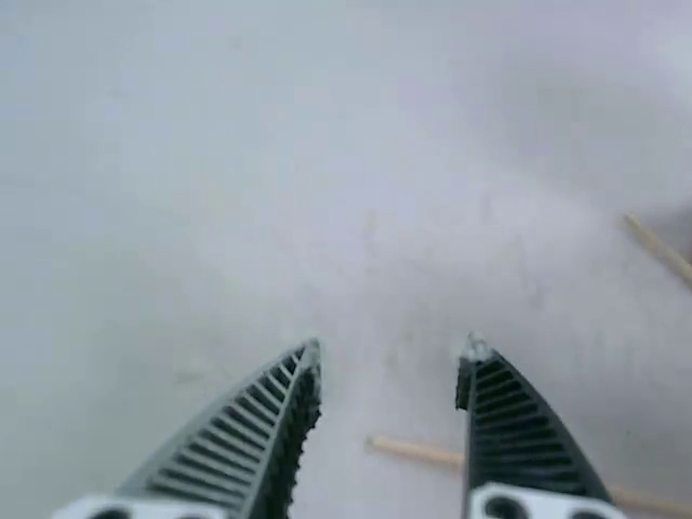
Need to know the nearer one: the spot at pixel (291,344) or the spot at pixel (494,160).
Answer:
spot at pixel (291,344)
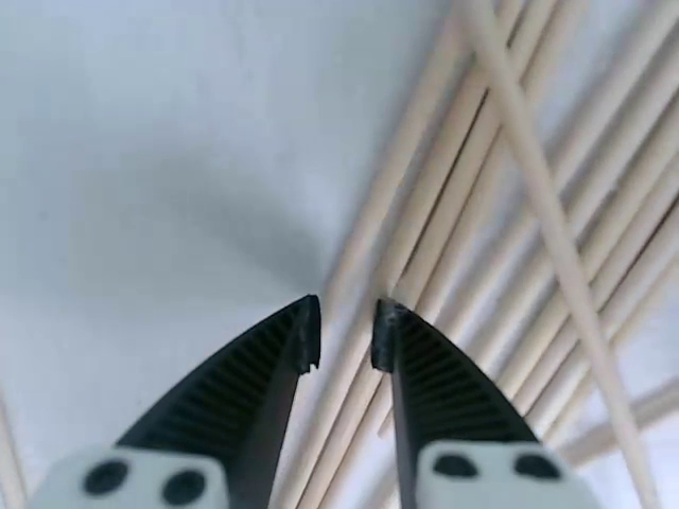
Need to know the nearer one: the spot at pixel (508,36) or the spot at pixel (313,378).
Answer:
spot at pixel (508,36)
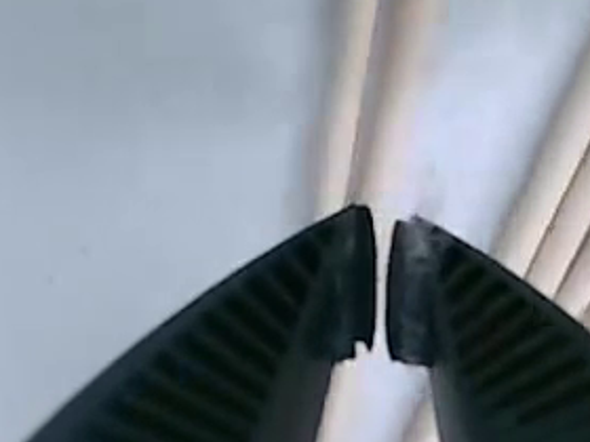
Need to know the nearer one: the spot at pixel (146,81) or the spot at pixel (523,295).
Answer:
spot at pixel (523,295)
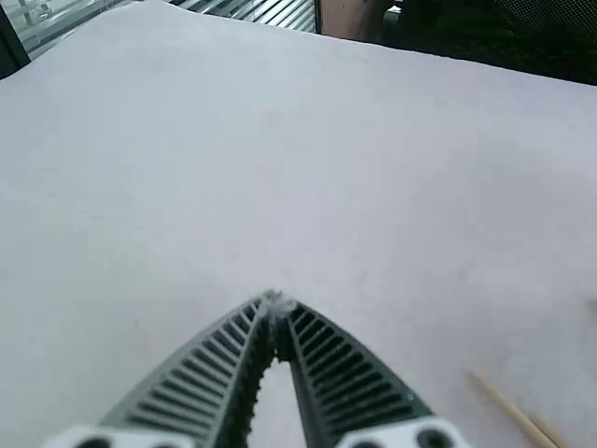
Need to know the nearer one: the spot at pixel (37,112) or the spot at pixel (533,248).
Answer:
spot at pixel (533,248)
